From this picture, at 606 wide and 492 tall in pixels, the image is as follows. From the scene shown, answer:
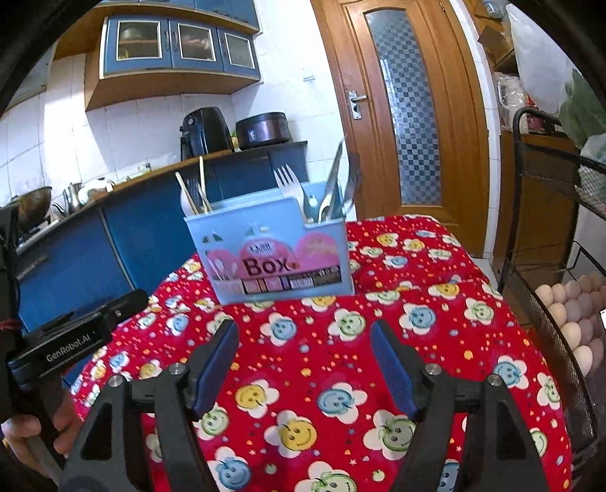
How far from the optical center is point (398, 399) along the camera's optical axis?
0.07m

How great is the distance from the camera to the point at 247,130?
1.14 m

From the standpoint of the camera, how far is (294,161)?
1305 millimetres

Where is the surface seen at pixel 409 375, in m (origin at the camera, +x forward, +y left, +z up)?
(0.070, -0.038, -0.040)

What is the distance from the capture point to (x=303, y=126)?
130.9 cm

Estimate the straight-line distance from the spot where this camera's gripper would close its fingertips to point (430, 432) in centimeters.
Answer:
9.2

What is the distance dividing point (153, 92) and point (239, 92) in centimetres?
70.7

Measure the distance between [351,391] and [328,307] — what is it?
10.6 cm

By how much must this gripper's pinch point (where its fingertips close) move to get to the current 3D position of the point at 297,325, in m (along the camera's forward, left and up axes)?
(0.118, 0.008, -0.031)

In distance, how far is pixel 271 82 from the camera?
1205mm

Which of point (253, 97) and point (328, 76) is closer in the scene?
point (328, 76)

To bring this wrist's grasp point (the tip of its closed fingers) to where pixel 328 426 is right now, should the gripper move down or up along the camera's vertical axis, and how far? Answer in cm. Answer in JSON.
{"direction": "down", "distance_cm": 8.5}

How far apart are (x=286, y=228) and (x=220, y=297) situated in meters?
0.14

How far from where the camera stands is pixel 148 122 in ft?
2.90

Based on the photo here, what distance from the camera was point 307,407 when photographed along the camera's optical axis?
16.0 centimetres

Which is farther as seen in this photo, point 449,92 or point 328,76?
point 328,76

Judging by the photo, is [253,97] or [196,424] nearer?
[196,424]

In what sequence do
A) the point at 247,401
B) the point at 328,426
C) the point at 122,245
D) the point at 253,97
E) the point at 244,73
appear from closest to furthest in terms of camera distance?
the point at 328,426, the point at 247,401, the point at 122,245, the point at 244,73, the point at 253,97

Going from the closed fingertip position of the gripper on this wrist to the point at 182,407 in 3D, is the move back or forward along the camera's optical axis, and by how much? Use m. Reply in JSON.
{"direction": "back", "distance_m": 0.075}

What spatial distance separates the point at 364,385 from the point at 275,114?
134.4 centimetres

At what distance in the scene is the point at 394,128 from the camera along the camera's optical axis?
3.533ft

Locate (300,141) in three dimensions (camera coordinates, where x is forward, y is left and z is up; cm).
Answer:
(137.0, 1.9, 79.5)

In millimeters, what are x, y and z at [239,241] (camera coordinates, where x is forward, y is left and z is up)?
(254, 73, 25)

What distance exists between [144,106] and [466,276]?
1.51m

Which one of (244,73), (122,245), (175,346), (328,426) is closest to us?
(328,426)

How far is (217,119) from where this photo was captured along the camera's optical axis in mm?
942

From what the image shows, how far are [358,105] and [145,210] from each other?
3.926ft
